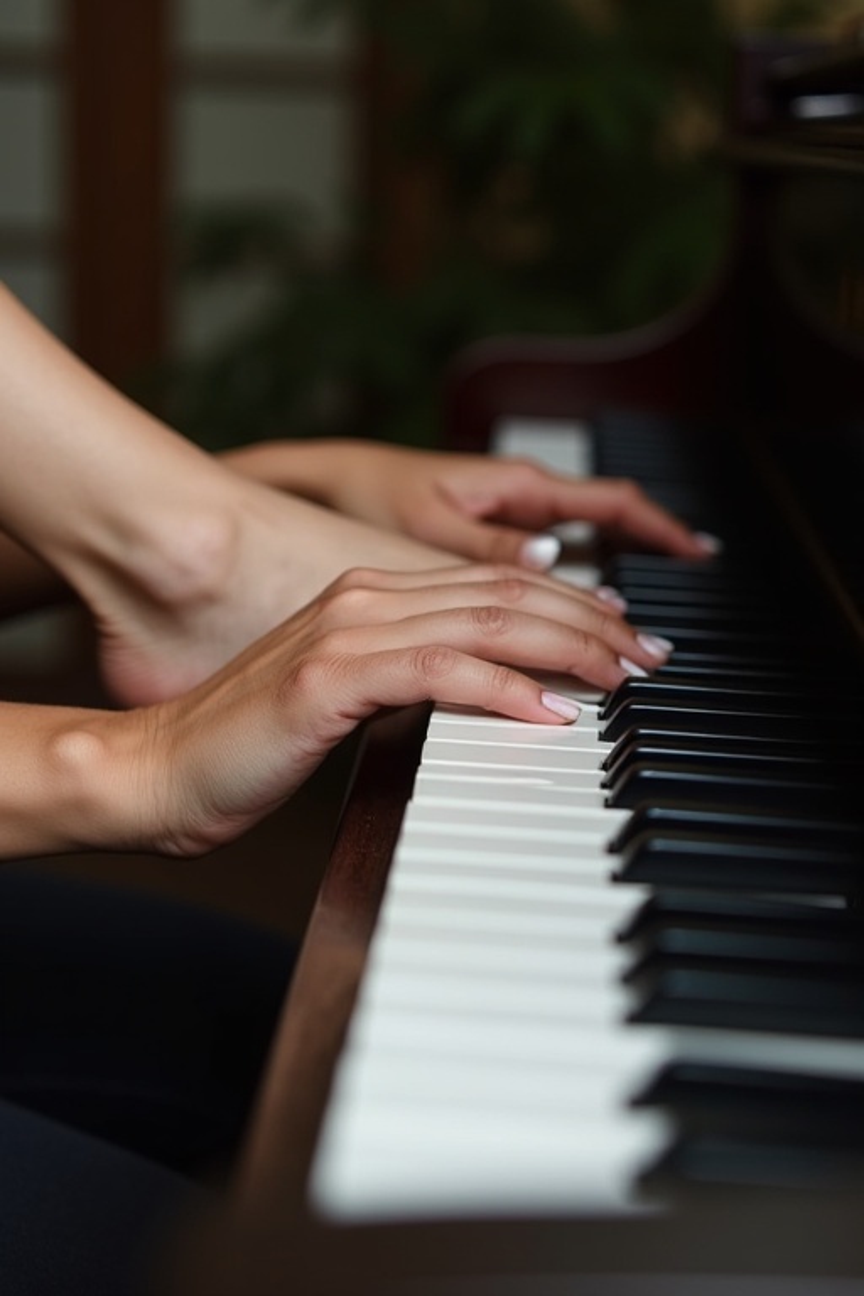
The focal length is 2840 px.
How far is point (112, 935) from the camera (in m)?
1.090
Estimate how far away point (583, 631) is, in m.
0.956
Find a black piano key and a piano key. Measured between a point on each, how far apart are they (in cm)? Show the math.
Black piano key: at (724, 721), depth ~ 91.3 cm
Piano key: at (728, 787), depth ~ 84.8 cm
Gap across the image ~ 1.9 cm
Depth gap = 91.3 - 84.8 = 6.5 cm
Straight-line distance = sqrt(gap across the image**2 + depth gap**2) = sqrt(1.9**2 + 6.5**2) = 6.8 cm
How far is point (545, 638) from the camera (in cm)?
94.2
